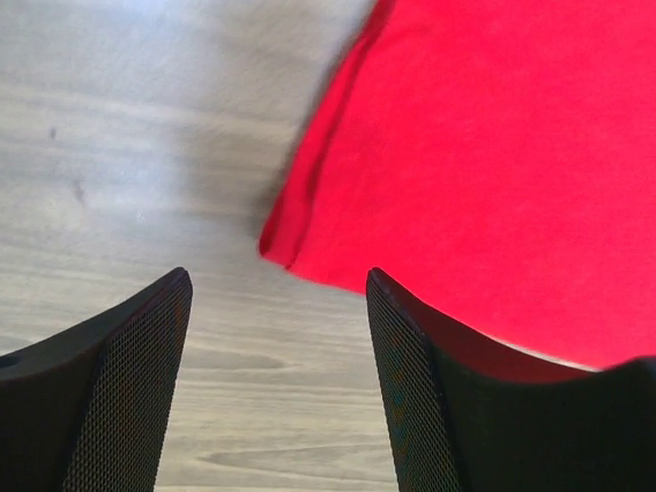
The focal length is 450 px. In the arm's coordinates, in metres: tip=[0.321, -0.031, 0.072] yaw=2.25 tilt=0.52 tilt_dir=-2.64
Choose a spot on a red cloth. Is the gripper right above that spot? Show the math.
Red cloth: pixel (478, 159)
Going straight down, the gripper lands at: (268, 219)
Gap right in the picture ≈ 0.093 m
Gap up in the picture ≈ 0.026 m
Picture right, in the arm's axes = (cos(yaw), sin(yaw)) = (cos(2.25), sin(2.25)) = (-0.628, 0.778)
Picture up, in the arm's axes = (-sin(yaw), cos(yaw)) = (-0.778, -0.628)
Move = gap right × picture right + gap up × picture up = 0.093 × (-0.628, 0.778) + 0.026 × (-0.778, -0.628) = (-0.079, 0.056) m
Goal = tip + move = (0.321, -0.031) + (-0.079, 0.056) = (0.242, 0.025) m
Length of the move = √((-0.079)² + 0.056²) = 0.097 m
Lined up (within 0.02 m)? 0.097 ≥ 0.02, so no
